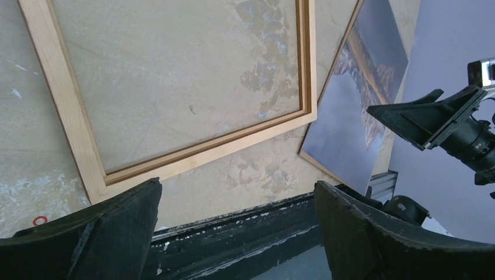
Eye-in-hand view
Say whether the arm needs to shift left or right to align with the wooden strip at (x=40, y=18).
left
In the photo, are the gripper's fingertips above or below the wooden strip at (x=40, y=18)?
below
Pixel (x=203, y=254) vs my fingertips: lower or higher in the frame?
lower
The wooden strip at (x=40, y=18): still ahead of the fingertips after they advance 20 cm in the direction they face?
no
